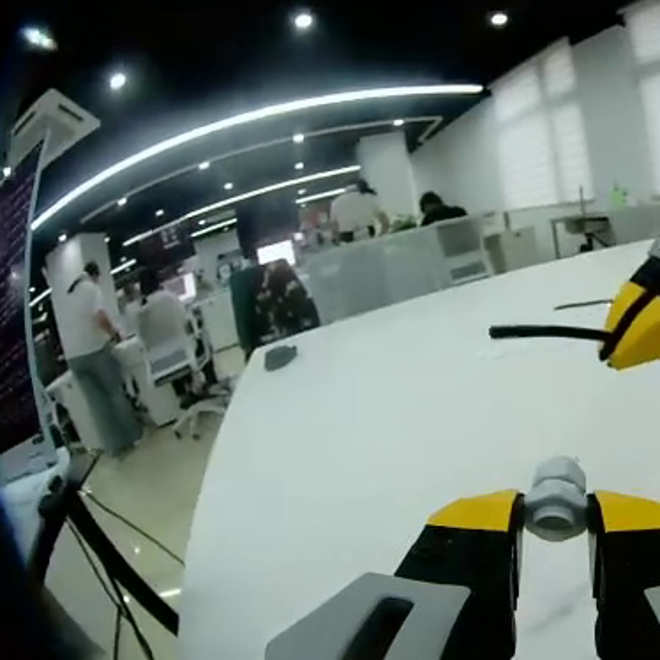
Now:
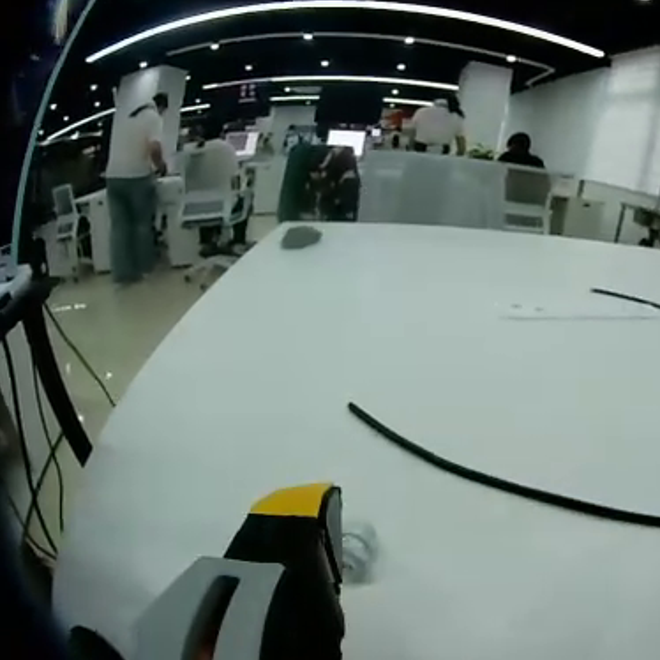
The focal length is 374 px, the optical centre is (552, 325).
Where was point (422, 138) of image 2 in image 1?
[346, 227]
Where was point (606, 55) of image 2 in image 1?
[484, 87]
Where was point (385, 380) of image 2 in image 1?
[412, 445]
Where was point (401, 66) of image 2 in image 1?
[299, 165]
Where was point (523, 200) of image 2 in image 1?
[460, 251]
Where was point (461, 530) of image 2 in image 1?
hidden
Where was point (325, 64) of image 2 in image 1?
[229, 186]
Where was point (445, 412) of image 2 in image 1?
[474, 450]
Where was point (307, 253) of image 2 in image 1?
[292, 367]
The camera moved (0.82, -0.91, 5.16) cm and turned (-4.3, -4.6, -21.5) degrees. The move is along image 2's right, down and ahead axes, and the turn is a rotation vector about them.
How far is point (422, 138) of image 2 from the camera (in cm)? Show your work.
In image 1: (346, 227)
Lens distortion: too large to triangulate
Estimated depth ≈ 266.7 cm
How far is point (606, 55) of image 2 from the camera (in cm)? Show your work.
In image 1: (484, 87)
Lens distortion: too large to triangulate
Estimated depth ≈ 383.1 cm
